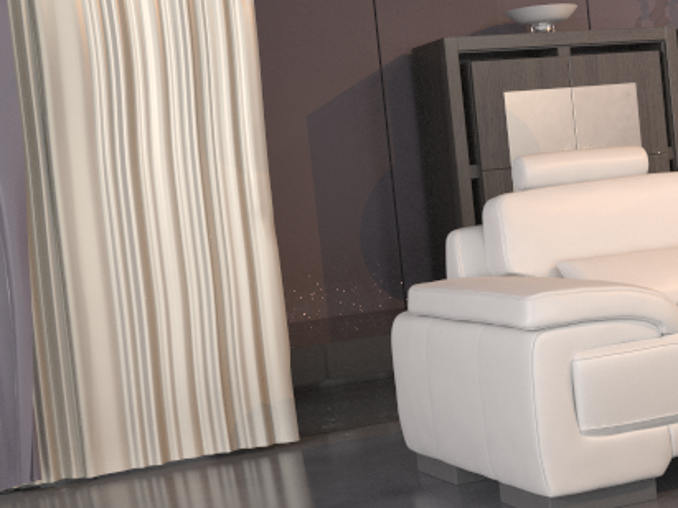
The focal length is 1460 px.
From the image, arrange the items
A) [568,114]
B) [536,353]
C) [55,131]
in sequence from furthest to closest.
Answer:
[568,114]
[55,131]
[536,353]

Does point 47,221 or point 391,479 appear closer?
point 391,479

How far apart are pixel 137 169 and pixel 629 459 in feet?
6.53

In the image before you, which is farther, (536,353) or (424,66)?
(424,66)

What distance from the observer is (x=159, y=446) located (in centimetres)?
465

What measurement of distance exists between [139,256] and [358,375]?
88 cm

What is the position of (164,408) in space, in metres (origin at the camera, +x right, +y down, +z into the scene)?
(-0.54, 0.48, 4.69)

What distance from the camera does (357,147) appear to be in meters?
6.09

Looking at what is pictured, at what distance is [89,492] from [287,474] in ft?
1.93

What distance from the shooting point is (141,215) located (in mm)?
4654

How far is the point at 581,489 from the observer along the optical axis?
330cm

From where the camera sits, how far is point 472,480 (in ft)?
12.7

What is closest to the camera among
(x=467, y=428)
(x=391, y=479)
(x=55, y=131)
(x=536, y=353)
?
(x=536, y=353)

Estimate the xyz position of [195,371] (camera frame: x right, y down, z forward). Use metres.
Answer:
(-0.45, 0.37, 4.71)

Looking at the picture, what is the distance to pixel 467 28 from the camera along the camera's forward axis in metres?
6.23

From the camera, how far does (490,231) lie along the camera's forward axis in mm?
4021

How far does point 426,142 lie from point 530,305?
2.87 m

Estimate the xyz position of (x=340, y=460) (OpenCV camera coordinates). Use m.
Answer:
(0.01, 0.62, 4.43)

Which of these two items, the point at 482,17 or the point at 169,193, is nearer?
the point at 169,193

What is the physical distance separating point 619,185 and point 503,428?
3.26 feet

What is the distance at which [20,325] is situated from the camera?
172 inches

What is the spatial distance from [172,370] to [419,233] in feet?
5.82

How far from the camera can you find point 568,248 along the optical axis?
13.1ft
